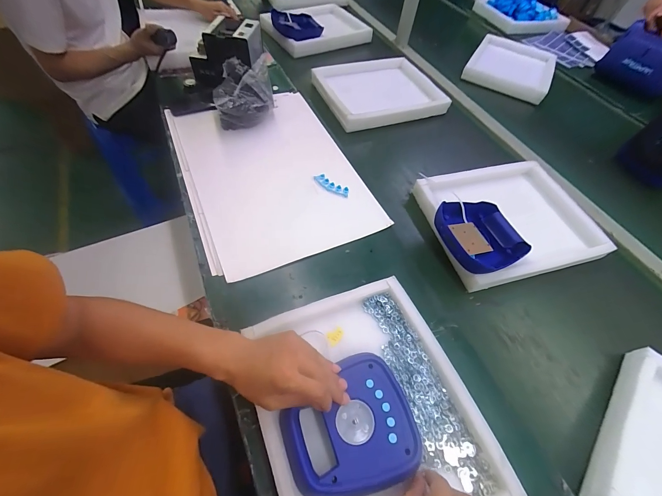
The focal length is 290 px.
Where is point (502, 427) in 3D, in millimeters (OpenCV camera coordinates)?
(270, 282, 454)

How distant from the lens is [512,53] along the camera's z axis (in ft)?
3.91

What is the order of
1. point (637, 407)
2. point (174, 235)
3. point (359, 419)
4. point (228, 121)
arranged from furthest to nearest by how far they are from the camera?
point (174, 235) > point (228, 121) > point (637, 407) > point (359, 419)

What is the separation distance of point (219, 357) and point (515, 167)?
800mm

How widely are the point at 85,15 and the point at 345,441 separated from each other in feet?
4.03

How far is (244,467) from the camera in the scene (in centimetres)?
55.6

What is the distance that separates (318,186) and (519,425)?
0.60m

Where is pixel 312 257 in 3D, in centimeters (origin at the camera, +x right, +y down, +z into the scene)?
(-3.8, 1.8, 58.8)

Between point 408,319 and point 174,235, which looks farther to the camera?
point 174,235

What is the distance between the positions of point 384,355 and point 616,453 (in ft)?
1.15

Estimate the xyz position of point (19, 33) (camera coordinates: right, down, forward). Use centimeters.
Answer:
(-76.8, -53.0, 71.4)

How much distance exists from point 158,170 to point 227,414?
97.3 cm

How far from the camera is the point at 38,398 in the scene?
27.4 centimetres

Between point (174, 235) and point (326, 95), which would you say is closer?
point (326, 95)

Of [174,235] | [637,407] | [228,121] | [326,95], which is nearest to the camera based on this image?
[637,407]

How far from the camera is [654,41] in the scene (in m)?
1.01

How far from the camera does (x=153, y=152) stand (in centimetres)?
106.2

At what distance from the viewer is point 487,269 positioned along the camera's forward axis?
1.833ft

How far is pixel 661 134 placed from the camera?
0.76m

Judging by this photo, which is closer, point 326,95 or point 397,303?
point 397,303

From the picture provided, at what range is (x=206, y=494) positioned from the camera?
1.481ft

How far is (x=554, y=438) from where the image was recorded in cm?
45.6

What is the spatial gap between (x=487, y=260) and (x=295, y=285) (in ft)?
1.24
